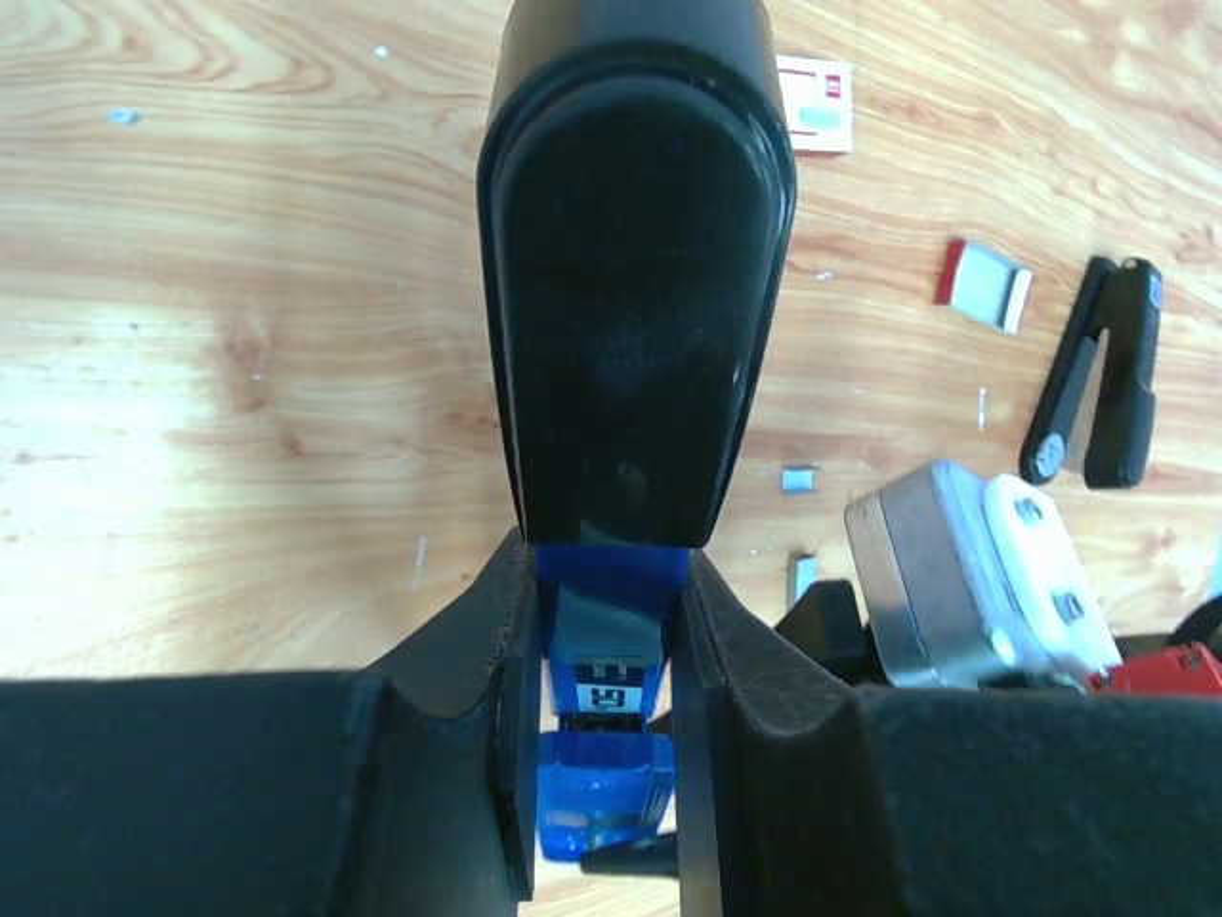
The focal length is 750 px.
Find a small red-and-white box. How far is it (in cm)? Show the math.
Location: (816, 86)
Edges: (814, 60), (814, 151)
Apparent size = 151 - 60 = 91 px
True size ≈ 3.9 cm
Depth = focal length × true size / apparent size = 750 × 3.9 / 91 = 32.1 cm
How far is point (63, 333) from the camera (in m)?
0.226
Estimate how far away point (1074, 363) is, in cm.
48.0
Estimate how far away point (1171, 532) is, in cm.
60.8
